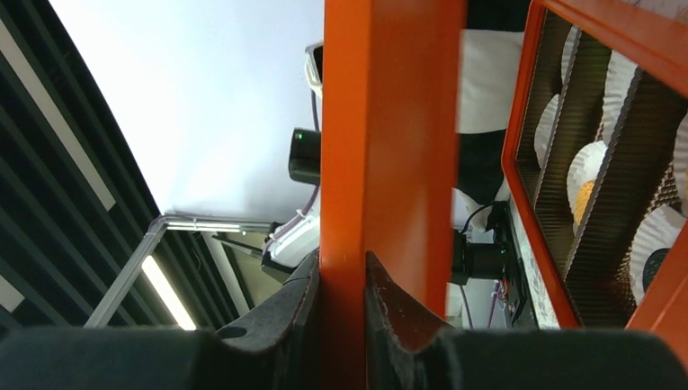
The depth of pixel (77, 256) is 218 cm.
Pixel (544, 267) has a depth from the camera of 35 cm.
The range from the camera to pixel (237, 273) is 402 cm.
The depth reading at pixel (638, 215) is 28 cm.
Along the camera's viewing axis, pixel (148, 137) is 100 cm out.
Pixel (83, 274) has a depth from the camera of 223 cm.
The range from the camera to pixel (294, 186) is 102 cm.
